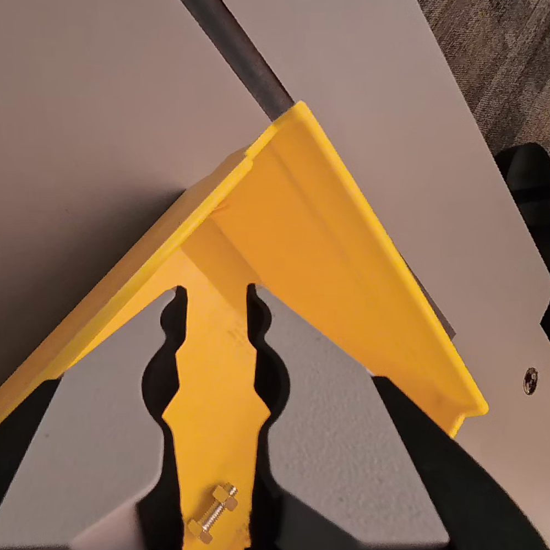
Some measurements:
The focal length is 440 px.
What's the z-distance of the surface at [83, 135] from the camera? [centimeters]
23.2 centimeters
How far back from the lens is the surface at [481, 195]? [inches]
18.0 inches
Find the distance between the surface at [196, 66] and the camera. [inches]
10.8 inches
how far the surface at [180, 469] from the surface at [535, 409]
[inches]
20.7 inches
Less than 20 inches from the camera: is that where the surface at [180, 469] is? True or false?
true
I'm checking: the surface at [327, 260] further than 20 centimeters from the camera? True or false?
true
